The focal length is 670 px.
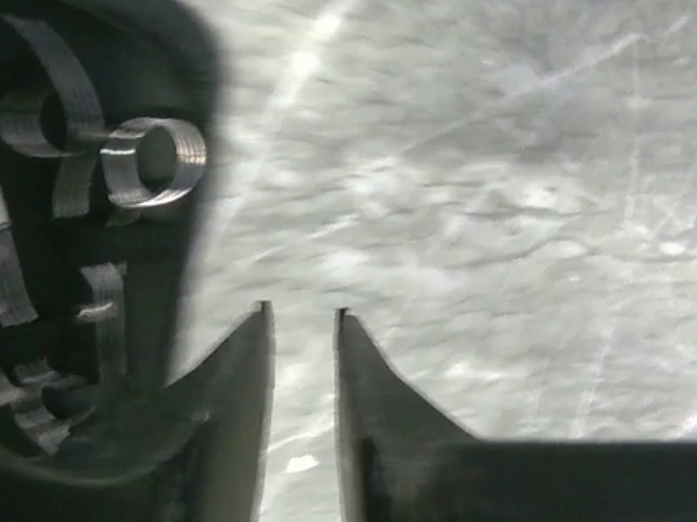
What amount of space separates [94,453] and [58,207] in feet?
0.553

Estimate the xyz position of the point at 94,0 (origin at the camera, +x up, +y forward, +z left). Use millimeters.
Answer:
(76, 189, 74)

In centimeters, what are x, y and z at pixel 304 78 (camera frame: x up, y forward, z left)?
(5.7, 20.5, 1.4)

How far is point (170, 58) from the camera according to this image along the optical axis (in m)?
0.199

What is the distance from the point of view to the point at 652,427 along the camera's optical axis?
29.2 cm

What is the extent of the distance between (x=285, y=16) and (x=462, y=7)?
53mm

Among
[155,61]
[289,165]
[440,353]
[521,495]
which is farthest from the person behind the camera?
[440,353]

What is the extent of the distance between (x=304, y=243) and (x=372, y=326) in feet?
0.146

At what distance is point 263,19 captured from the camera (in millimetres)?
196

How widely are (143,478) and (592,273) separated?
21.9cm

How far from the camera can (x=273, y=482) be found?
0.969 ft

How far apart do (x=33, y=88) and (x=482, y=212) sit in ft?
0.499

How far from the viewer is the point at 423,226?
23.5cm

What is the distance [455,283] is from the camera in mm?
248

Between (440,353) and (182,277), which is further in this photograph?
(440,353)

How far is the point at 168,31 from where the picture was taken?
0.640 ft

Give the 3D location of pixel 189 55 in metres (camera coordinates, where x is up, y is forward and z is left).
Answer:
(0.063, 0.199, 0.048)

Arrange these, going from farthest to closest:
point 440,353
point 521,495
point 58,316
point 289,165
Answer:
point 440,353 → point 58,316 → point 289,165 → point 521,495

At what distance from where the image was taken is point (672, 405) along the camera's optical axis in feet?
0.938

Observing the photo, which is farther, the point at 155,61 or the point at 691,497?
the point at 155,61

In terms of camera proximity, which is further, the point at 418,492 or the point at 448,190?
the point at 448,190

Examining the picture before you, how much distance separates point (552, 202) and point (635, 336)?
0.239 feet

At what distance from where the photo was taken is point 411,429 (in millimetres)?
84
